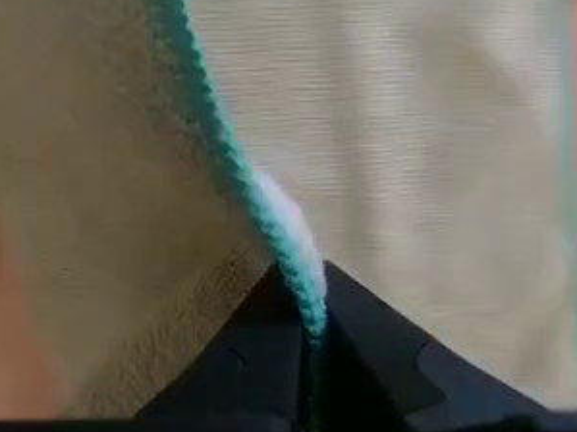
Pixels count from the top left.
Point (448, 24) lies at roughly 0.224 metres from the camera.
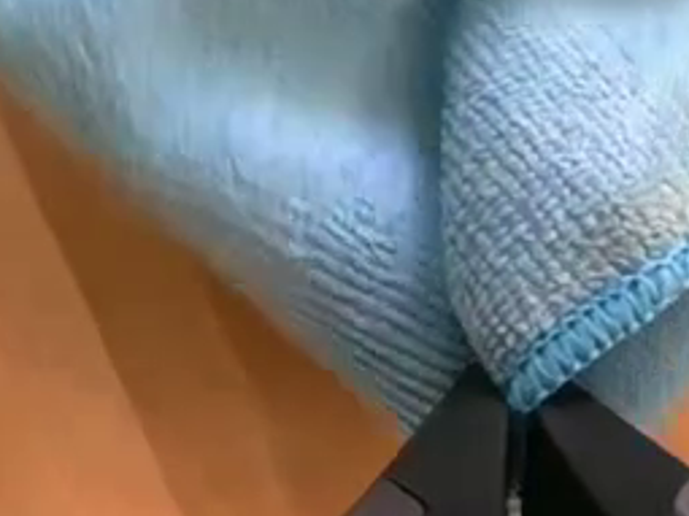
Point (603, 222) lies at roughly 0.103 metres from the camera.
